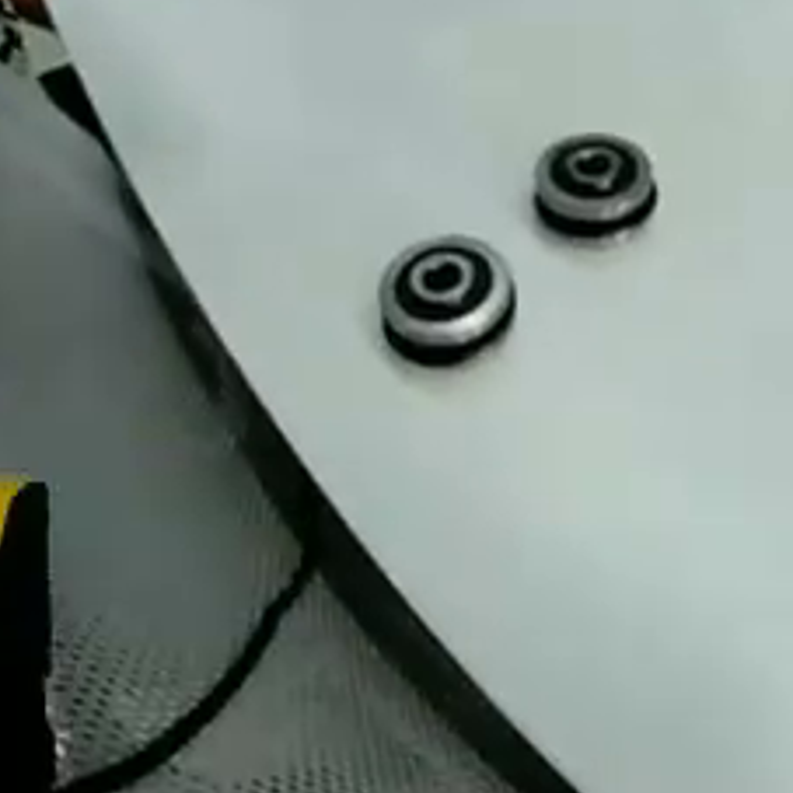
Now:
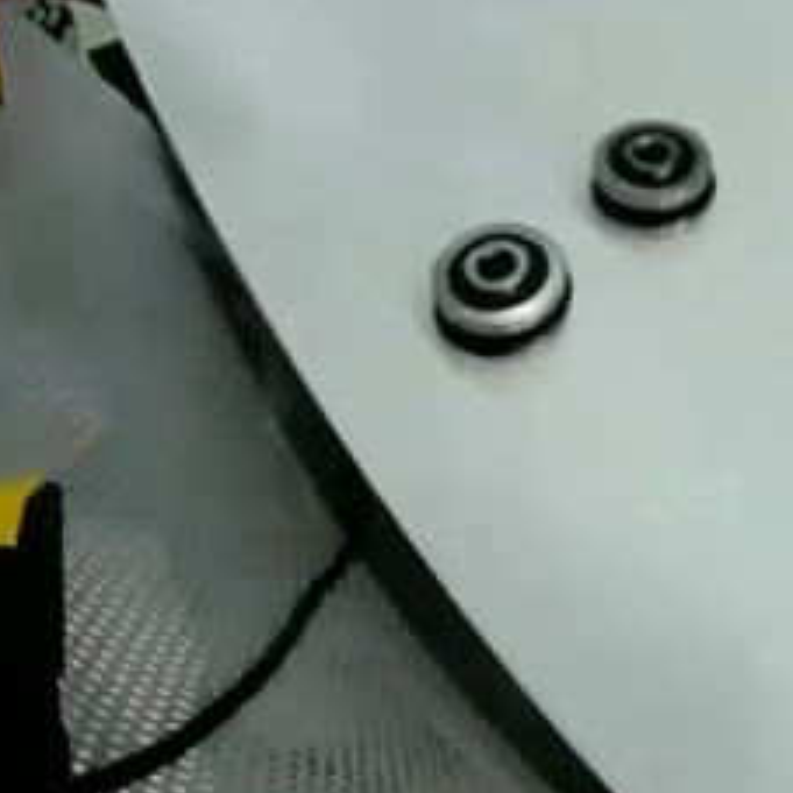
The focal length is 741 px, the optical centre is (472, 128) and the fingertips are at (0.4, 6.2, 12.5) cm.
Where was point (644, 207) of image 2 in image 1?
[586, 218]
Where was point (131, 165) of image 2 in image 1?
[82, 189]
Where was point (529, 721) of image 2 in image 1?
[491, 724]
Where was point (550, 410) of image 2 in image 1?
[500, 417]
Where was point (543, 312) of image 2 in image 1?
[488, 323]
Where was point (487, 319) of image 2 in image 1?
[434, 330]
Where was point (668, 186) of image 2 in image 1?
[610, 197]
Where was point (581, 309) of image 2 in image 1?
[527, 319]
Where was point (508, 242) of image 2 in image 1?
[453, 255]
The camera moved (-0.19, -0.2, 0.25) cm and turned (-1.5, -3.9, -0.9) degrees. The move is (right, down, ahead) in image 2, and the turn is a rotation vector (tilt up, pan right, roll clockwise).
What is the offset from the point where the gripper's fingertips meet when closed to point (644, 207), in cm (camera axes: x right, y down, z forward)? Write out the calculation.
Same point in image 1: (586, 218)
Lens distortion: small
Corrected for the turn = (586, 218) rotated by (1.5, 3.9, 0.9) degrees = (637, 202)
Disparity in x = 637 − 644 = -7 px, too small to triangulate
Estimated depth ≈ 23.8 cm
Right of the camera = (x − centre x) × depth ÷ focal length = (644 − 472) × 23.8 ÷ 741 = 5.5 cm
Down from the camera = (y − centre y) × depth ÷ focal length = (207 − 128) × 23.8 ÷ 741 = 2.5 cm
Offset = (right, down, depth) − fingertips = (5.5, 2.5, 23.8) − (0.4, 6.2, 12.5) = (5.1, -3.7, 11.3) cm
Between the fingers? no
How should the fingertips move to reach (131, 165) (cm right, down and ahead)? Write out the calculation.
Same point in image 1: (82, 189)
Lens distortion: too large to triangulate
Estimated depth ≈ 30.3 cm
Right of the camera ≈ -15.1 cm
Down from the camera ≈ 1.6 cm
Offset = (right, down, depth) − fingertips = (-15.1, 1.6, 30.3) − (0.4, 6.2, 12.5) = (-15.5, -4.6, 17.8) cm
Between the fingers? no
